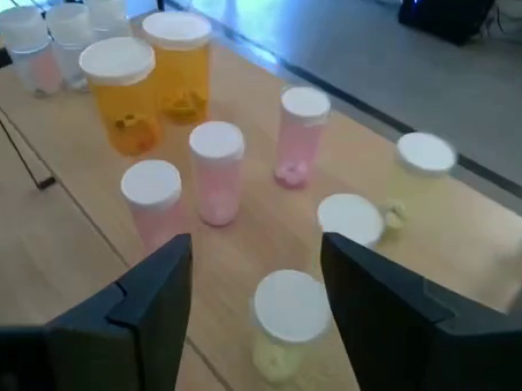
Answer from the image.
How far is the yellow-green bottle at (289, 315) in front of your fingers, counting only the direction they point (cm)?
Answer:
0.7
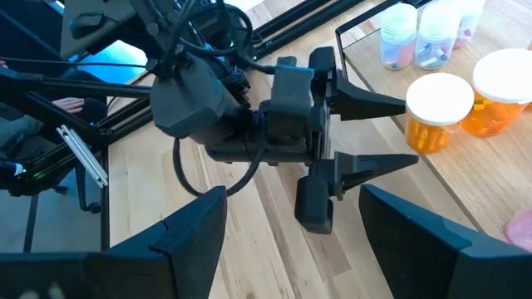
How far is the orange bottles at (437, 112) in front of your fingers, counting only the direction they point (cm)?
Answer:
10.6
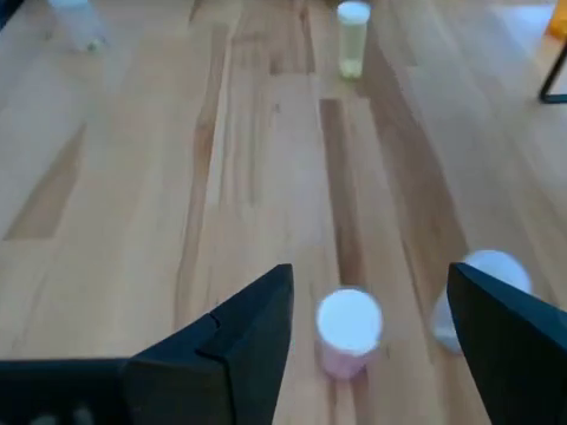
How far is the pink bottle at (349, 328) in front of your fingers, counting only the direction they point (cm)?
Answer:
3.2
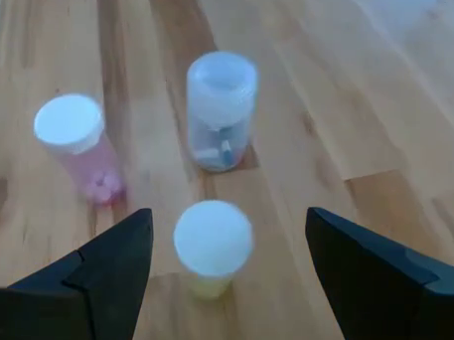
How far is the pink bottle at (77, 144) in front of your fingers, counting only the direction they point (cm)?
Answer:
2.4
